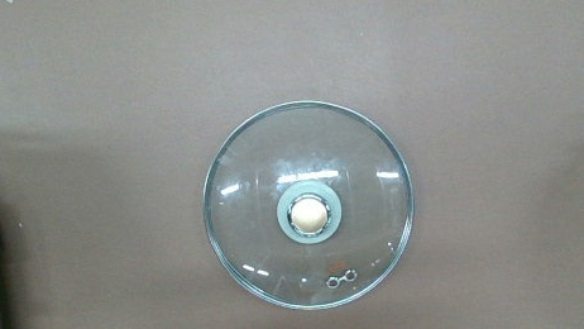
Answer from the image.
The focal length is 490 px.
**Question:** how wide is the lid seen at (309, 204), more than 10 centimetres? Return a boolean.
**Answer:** True

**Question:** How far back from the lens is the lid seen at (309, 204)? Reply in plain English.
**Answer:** The depth of the lid seen at (309, 204) is 20 inches.

